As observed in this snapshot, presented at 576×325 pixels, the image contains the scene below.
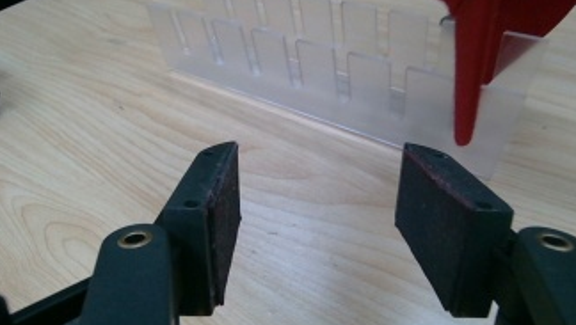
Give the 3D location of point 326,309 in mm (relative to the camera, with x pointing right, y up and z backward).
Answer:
(19, -75, -197)

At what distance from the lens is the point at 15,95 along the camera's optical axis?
368mm

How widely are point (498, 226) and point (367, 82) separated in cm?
18.5

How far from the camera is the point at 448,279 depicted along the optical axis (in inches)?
3.18

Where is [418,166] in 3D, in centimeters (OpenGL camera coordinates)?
(3.2, -0.1, -9.5)

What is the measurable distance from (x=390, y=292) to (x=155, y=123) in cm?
22.2

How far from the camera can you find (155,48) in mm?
404

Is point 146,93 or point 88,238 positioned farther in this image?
point 146,93

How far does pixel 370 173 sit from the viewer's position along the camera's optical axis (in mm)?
257

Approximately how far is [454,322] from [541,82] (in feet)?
0.737

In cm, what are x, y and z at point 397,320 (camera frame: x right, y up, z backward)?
(5.4, -7.8, -19.0)

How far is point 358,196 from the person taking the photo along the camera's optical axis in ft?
0.803

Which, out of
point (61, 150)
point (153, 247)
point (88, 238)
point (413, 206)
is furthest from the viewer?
point (61, 150)

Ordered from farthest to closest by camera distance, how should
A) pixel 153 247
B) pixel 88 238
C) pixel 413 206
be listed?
pixel 88 238
pixel 413 206
pixel 153 247

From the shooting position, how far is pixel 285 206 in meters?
0.244

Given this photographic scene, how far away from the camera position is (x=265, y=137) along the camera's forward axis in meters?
0.291

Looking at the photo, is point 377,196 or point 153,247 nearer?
point 153,247

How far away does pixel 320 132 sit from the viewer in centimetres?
28.9

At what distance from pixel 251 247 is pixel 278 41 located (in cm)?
14.0

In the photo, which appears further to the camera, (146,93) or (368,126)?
(146,93)

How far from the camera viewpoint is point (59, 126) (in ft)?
1.070

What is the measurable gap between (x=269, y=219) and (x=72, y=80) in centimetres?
26.8

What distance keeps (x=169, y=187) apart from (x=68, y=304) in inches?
8.04
